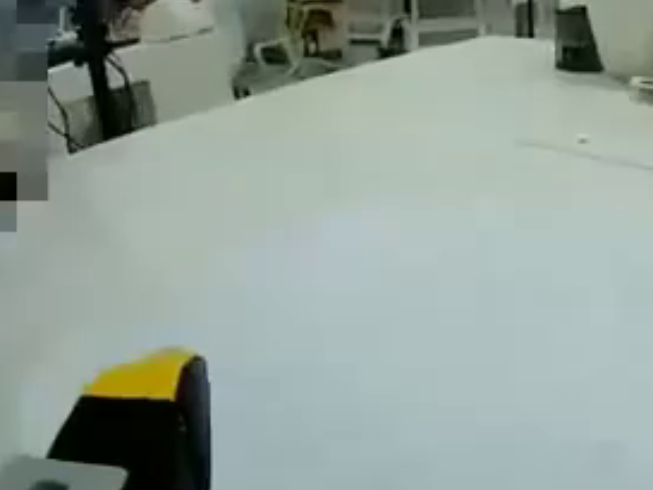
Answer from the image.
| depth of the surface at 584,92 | 562 millimeters |
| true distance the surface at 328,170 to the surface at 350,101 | 247 millimeters |
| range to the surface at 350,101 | 656 millimeters |
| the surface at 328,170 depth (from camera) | 445 millimeters |
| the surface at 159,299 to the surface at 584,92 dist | 555 millimeters |
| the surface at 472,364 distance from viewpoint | 217 millimeters |
